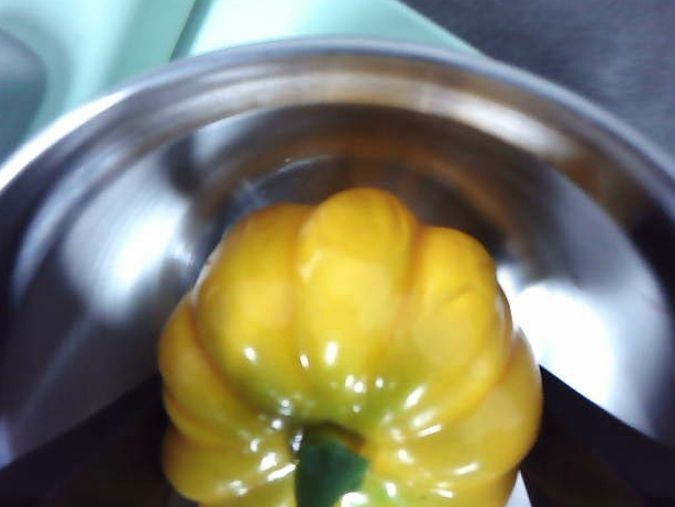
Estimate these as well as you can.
What depth does the camera see pixel 494,285 at?
3.3 in

depth of the small steamer seen at 118,207
4.7 in

What's the depth of the pumpkin seen at 353,351 in this frame?
2.9 in

Which is the more faraway one, pixel 277,401 or pixel 561,135?
Pixel 561,135

